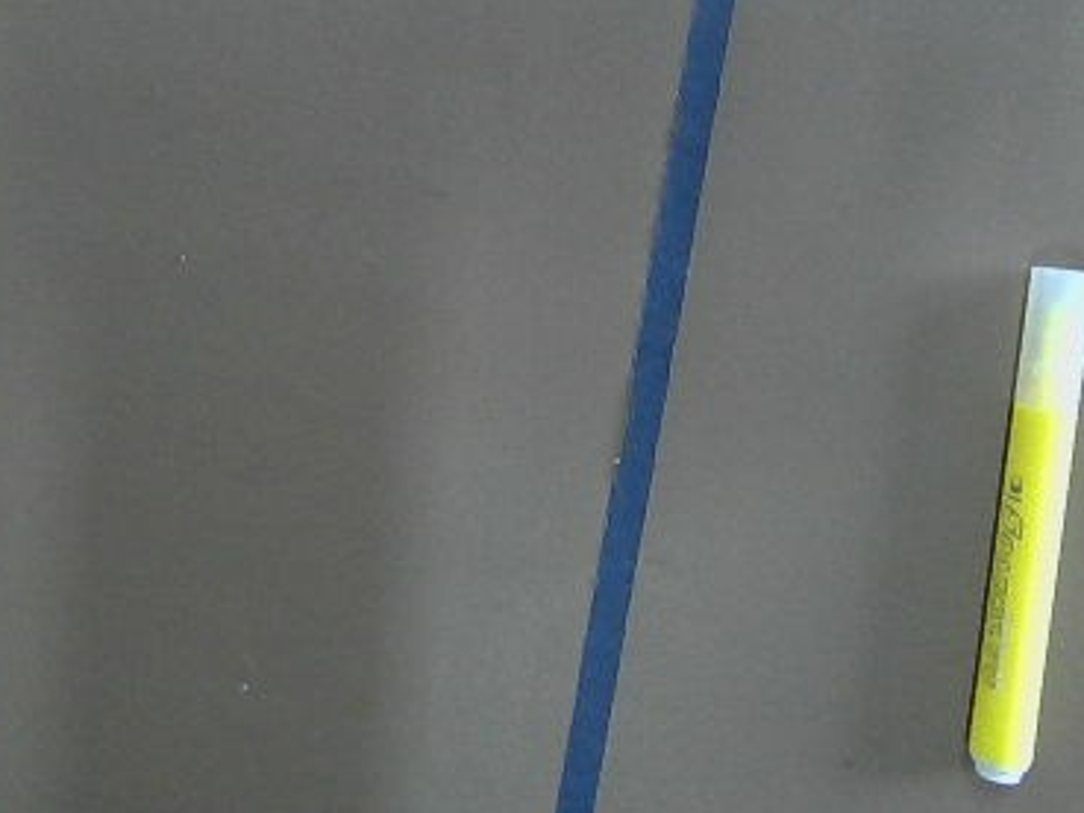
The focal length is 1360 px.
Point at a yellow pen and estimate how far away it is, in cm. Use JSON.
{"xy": [1059, 315], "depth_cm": 34.2}
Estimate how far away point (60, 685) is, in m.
0.368
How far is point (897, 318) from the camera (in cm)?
35.0
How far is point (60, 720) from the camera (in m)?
0.369
